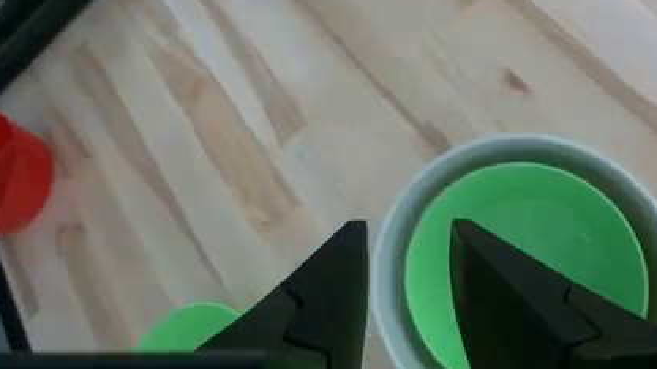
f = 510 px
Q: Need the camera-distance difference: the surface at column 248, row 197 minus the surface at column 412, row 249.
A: 128 mm
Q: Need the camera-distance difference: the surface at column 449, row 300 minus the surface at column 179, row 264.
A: -127 mm
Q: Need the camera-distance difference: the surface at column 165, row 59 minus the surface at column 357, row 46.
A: 83 mm
